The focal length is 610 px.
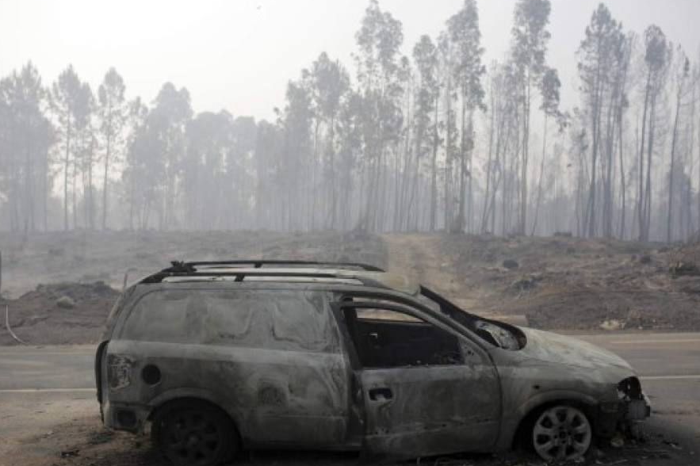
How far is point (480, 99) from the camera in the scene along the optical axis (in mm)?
42157

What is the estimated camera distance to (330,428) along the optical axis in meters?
4.90

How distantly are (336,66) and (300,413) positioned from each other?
155ft

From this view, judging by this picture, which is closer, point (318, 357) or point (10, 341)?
point (318, 357)

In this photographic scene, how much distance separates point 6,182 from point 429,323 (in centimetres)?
6131

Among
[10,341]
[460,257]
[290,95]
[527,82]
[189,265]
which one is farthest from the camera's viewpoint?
[290,95]

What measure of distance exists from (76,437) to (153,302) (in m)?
1.88

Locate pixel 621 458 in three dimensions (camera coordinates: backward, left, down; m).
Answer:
(-5.08, -2.25, 1.87)

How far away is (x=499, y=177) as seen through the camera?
1922 inches

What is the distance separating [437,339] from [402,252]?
28.7 meters

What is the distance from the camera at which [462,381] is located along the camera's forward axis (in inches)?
195

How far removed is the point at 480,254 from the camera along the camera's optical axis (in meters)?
30.8

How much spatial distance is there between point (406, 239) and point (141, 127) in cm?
3140

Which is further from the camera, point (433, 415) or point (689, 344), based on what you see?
point (689, 344)

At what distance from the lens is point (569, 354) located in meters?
5.29

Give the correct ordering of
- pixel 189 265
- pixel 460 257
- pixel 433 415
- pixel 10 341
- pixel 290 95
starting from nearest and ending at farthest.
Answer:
pixel 433 415
pixel 189 265
pixel 10 341
pixel 460 257
pixel 290 95

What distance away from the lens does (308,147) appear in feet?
194

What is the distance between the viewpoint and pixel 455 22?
42.1 meters

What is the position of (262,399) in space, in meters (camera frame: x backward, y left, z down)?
(-4.95, 0.71, 1.35)

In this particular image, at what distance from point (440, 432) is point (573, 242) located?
29.3m

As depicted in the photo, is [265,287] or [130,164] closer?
[265,287]

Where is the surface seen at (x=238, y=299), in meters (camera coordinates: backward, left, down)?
(-5.21, 0.95, 0.57)

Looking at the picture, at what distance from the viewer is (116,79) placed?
54272 mm
